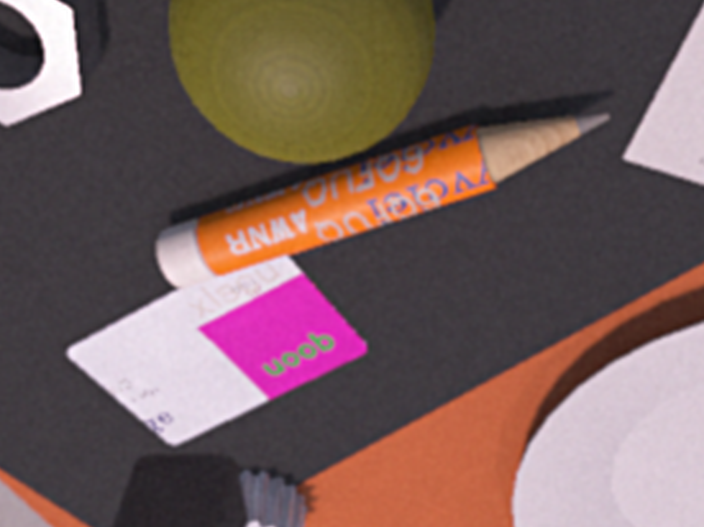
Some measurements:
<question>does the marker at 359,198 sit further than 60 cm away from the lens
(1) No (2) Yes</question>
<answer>(1) No</answer>
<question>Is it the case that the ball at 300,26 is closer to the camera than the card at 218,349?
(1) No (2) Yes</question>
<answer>(2) Yes</answer>
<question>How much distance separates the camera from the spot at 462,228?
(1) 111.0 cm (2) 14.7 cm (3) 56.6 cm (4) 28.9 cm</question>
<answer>(4) 28.9 cm</answer>
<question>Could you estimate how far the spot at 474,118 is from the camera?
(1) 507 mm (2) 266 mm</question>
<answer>(2) 266 mm</answer>
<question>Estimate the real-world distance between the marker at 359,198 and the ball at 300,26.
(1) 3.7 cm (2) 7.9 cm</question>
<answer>(2) 7.9 cm</answer>
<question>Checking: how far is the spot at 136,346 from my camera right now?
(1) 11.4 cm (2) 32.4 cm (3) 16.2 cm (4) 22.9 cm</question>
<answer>(2) 32.4 cm</answer>
